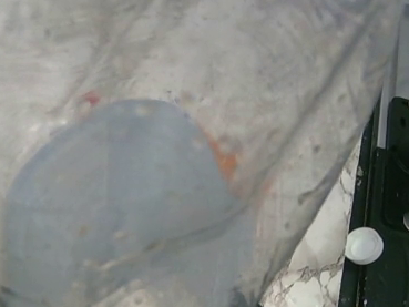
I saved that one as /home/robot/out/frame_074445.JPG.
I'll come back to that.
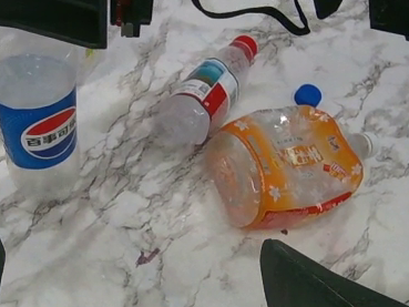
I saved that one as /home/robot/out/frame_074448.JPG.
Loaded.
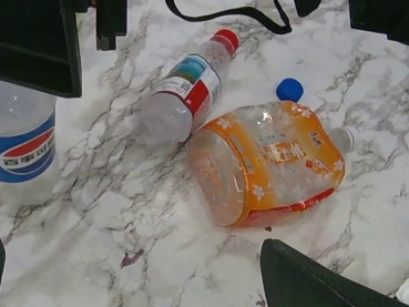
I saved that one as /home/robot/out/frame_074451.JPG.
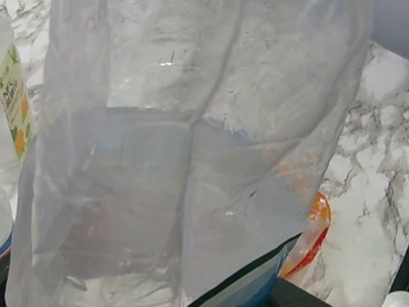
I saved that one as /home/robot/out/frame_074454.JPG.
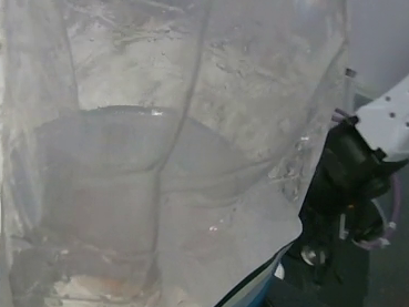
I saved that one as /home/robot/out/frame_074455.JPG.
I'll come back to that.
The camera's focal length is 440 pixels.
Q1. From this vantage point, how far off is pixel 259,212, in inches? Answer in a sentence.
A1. Relative to the camera, pixel 259,212 sits at a depth of 2.7 inches.

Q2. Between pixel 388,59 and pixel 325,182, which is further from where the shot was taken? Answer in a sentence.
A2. Of pixel 325,182 and pixel 388,59, the more remote from the camera is pixel 388,59.

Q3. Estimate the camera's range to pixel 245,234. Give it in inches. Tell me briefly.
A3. Along the camera's viewing axis, pixel 245,234 is 2.6 inches out.

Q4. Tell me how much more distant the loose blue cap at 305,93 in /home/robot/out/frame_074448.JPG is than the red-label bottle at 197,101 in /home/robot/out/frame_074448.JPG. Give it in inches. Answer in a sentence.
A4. Seen from the camera, the loose blue cap at 305,93 in /home/robot/out/frame_074448.JPG lies further off than the red-label bottle at 197,101 in /home/robot/out/frame_074448.JPG by about 4.5 inches.

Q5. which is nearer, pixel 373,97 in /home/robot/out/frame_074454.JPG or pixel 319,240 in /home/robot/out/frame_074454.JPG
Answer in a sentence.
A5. Between pixel 373,97 in /home/robot/out/frame_074454.JPG and pixel 319,240 in /home/robot/out/frame_074454.JPG, the lens is nearest to pixel 319,240 in /home/robot/out/frame_074454.JPG.

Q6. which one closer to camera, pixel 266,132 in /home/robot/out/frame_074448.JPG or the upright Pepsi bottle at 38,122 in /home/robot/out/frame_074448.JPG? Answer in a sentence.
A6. Looking at pixel 266,132 in /home/robot/out/frame_074448.JPG and the upright Pepsi bottle at 38,122 in /home/robot/out/frame_074448.JPG, what sits nearer the lens is the upright Pepsi bottle at 38,122 in /home/robot/out/frame_074448.JPG.

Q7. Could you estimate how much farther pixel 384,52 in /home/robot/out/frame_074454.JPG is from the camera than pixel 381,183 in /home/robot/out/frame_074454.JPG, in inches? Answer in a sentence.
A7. The camera's distance to pixel 384,52 in /home/robot/out/frame_074454.JPG is greater than its distance to pixel 381,183 in /home/robot/out/frame_074454.JPG by 5.7 inches.

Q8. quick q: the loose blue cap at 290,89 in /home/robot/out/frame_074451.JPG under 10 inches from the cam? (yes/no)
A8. No.

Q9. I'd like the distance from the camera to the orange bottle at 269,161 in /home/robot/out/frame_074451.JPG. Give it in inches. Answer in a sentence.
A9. From where the picture was taken, the orange bottle at 269,161 in /home/robot/out/frame_074451.JPG is about 17.0 inches away.

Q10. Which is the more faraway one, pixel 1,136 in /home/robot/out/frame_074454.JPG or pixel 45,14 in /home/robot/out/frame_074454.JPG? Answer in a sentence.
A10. Comparing pixel 1,136 in /home/robot/out/frame_074454.JPG with pixel 45,14 in /home/robot/out/frame_074454.JPG, the object at greater depth is pixel 45,14 in /home/robot/out/frame_074454.JPG.

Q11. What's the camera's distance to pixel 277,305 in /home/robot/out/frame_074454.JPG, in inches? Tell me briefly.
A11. Pixel 277,305 in /home/robot/out/frame_074454.JPG lies at roughly 3.5 inches from the camera.

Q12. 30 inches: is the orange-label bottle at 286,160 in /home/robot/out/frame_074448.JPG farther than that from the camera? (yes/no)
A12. No.

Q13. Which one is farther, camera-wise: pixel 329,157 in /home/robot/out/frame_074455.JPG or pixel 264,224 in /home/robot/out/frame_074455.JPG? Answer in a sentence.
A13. Comparing pixel 264,224 in /home/robot/out/frame_074455.JPG and pixel 329,157 in /home/robot/out/frame_074455.JPG, the more distant object is pixel 329,157 in /home/robot/out/frame_074455.JPG.

